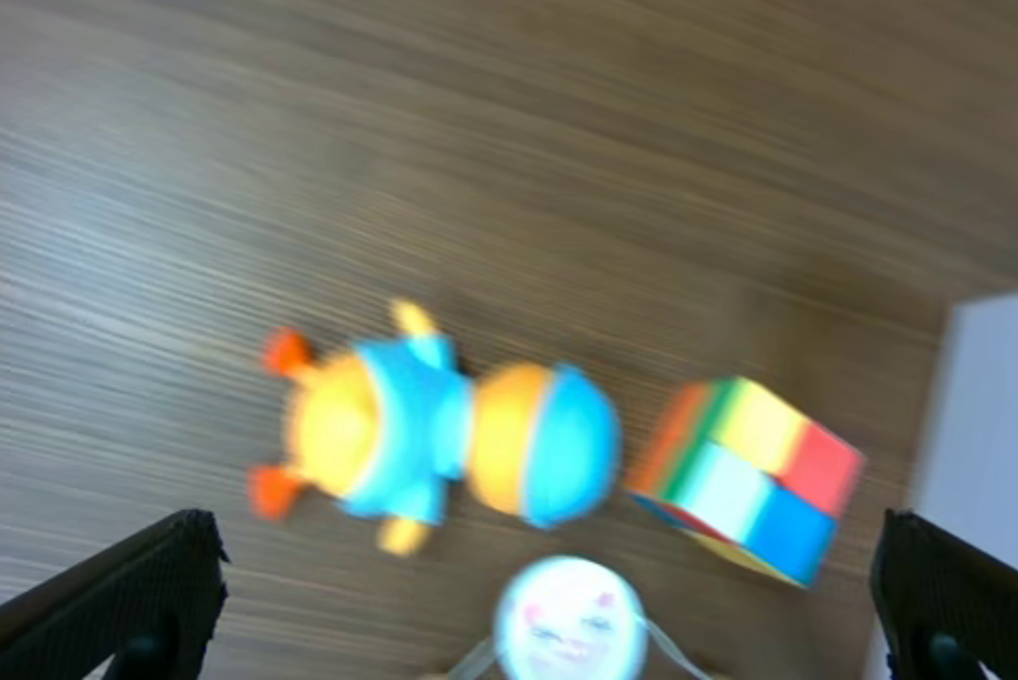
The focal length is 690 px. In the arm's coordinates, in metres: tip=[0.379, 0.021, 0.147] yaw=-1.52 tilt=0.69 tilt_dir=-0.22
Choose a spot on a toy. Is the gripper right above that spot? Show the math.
Toy: at (434, 434)
Spot straight below the gripper: (453, 485)
Error right in the image: about -0.008 m
Error up in the image: about 0.016 m
Image right, in the arm's axes = (cos(yaw), sin(yaw)) = (cos(-1.52), sin(-1.52)) = (0.051, -0.999)
Image up, in the arm's axes = (-sin(yaw), cos(yaw)) = (0.999, 0.051)
Move = error right * image right + error up * image up = -0.008 * (0.051, -0.999) + 0.016 * (0.999, 0.051) = (0.016, 0.009) m
Goal = tip + move = (0.379, 0.021) + (0.016, 0.009) = (0.395, 0.030) m
Distance to move = sqrt(0.016^2 + 0.009^2) = 0.018 m
Lined up (within 0.02 m)? 0.018 < 0.02, so yes
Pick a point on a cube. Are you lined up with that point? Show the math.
Cube: at (749, 478)
Spot straight below the gripper: (453, 485)
Error right in the image: about 0.094 m
Error up in the image: about 0.003 m
Image right, in the arm's axes = (cos(yaw), sin(yaw)) = (cos(-1.52), sin(-1.52)) = (0.051, -0.999)
Image up, in the arm's axes = (-sin(yaw), cos(yaw)) = (0.999, 0.051)
Move = error right * image right + error up * image up = 0.094 * (0.051, -0.999) + 0.003 * (0.999, 0.051) = (0.008, -0.094) m
Goal = tip + move = (0.379, 0.021) + (0.008, -0.094) = (0.387, -0.073) m
Distance to move = sqrt(0.008^2 + (-0.094)^2) = 0.094 m
Lined up (within 0.02 m)? 0.094 >= 0.02, so no
